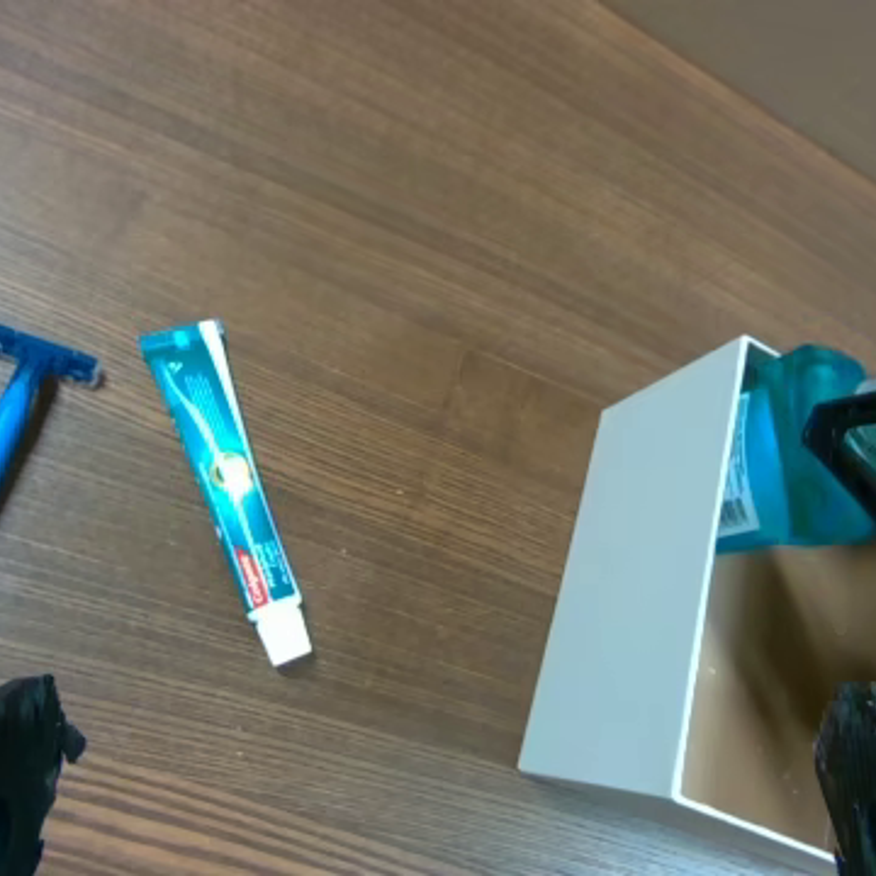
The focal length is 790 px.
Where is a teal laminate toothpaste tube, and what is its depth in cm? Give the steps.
Location: (186, 351)
Edge pixels: (177, 330), (308, 652)
Apparent size = sqrt((308 - 177)**2 + (652 - 330)**2) = 348 px
True size ~ 14.1 cm
Depth = focal length * true size / apparent size = 790 * 14.1 / 348 = 32.0 cm
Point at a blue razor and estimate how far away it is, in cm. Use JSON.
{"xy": [45, 361], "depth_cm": 29.8}
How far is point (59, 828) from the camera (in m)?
0.268
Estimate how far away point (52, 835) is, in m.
0.267
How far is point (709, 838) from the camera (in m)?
0.346
